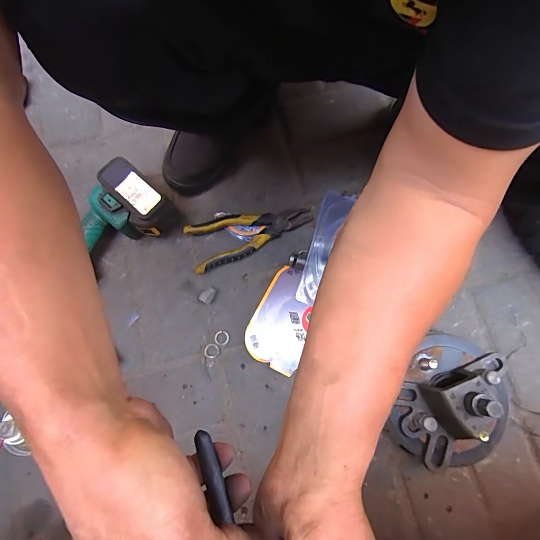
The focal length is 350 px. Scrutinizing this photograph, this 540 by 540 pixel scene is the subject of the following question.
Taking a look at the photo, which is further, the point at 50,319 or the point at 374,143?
the point at 374,143

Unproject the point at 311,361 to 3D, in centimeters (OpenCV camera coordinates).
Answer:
(2.9, 6.4, 24.4)

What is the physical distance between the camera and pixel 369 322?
23.2 cm

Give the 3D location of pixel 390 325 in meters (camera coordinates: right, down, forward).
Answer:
(0.079, 0.037, 0.230)

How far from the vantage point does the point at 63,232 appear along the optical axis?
208mm

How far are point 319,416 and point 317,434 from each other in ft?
0.036

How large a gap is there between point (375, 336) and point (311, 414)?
66mm

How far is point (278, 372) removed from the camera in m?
0.510

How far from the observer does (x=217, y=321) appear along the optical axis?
526 millimetres

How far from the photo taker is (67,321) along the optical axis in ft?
0.603

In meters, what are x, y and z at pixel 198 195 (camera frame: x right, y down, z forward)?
(-0.116, -0.122, 0.574)

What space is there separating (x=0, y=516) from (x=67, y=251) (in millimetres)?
478

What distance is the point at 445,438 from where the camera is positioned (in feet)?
1.429

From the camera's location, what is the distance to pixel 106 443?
157 mm

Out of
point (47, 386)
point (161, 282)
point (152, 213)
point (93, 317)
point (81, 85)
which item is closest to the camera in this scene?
point (47, 386)

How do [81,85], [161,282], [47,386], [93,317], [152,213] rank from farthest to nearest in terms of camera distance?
[161,282] → [152,213] → [81,85] → [93,317] → [47,386]

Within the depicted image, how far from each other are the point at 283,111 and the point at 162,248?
12.14 inches

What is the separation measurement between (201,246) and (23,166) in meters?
0.358

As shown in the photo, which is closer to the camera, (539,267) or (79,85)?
(79,85)

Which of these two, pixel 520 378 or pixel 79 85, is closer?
pixel 79 85

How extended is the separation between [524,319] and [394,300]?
429mm

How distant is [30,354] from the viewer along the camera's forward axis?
0.162 meters

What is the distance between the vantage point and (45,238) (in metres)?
0.193
